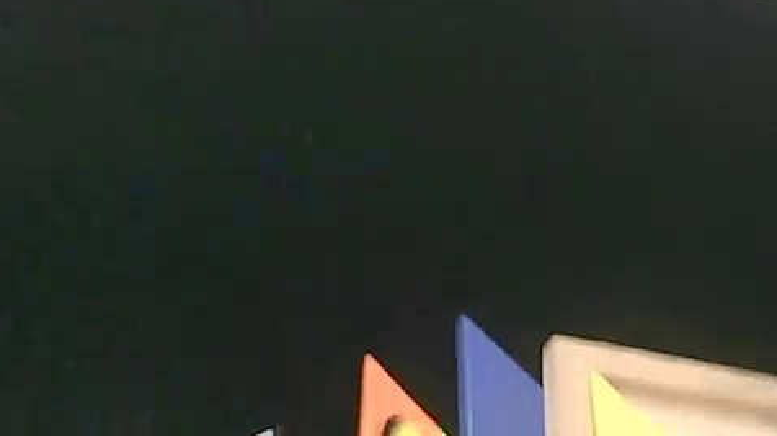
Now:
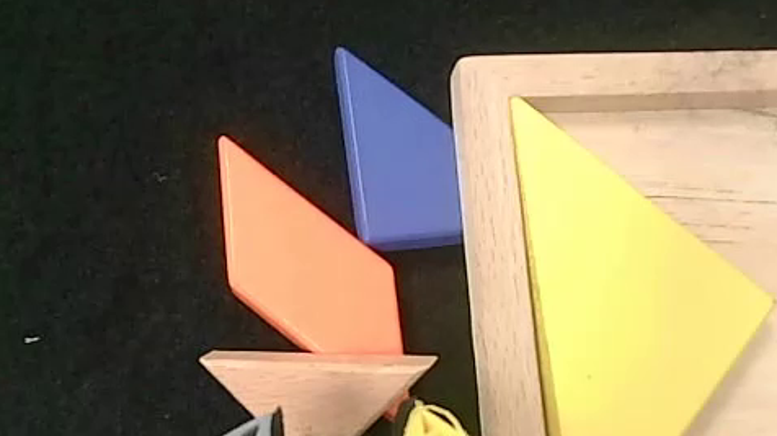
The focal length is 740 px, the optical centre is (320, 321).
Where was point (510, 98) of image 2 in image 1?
[589, 370]
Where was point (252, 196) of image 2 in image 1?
[383, 401]
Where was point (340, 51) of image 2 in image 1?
[463, 317]
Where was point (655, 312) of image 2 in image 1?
out of view
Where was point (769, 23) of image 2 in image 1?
out of view
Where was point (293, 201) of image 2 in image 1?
[416, 410]
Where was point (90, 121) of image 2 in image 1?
[269, 325]
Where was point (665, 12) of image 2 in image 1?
[708, 339]
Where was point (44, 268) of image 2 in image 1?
[213, 421]
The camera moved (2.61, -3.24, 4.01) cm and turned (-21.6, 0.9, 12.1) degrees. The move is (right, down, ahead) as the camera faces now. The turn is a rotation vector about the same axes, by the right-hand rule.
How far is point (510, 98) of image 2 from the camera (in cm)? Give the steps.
In image 1: (589, 370)
Lens distortion: small
With the camera's turn undone = (589, 370) rotated by (21.6, -0.9, -12.1) degrees = (566, 24)
Shift in y = 24 - 98 = -74 px
Pixels from centre = 24 - 321 = -297 px
Depth = (focal length · move down - pixels from centre · move ahead) / shift = (740 · (-3.24) - (-297) · 4.01) / (-74) = (-2397.6 - (-1190.97)) / (-74) = -1206.63 / (-74) = 16.3 cm
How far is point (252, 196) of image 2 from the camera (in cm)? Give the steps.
In image 1: (383, 401)
Lens distortion: small
With the camera's turn undone = (383, 401) rotated by (21.6, -0.9, -12.1) degrees = (359, 104)
Shift in x = 359 - 252 = 107 px
Pixels from centre = 359 - 320 = 39 px
Depth = (focal length · move right - pixels from centre · move ahead) / shift = (740 · 2.61 - 39 · 4.01) / 107 = (1931.4 - 156.39) / 107 = 1775.01 / 107 = 16.6 cm
